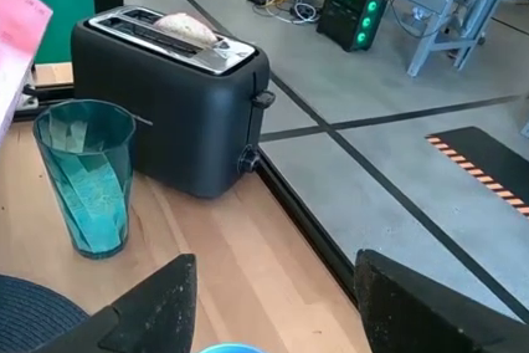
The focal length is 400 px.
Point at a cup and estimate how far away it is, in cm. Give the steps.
Pixel: (85, 129)
Opposite edges: (75, 249), (86, 100)
Size in the image = sqrt((86 - 75)^2 + (249 - 100)^2) = 149 px
Real size: about 16.1 cm
Distance = focal length * real size / size in the image = 400 * 16.1 / 149 = 43.2 cm
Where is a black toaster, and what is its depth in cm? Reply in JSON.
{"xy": [189, 87], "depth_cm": 43.4}
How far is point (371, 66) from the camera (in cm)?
309.6
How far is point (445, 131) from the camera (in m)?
2.502
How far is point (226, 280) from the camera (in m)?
0.453
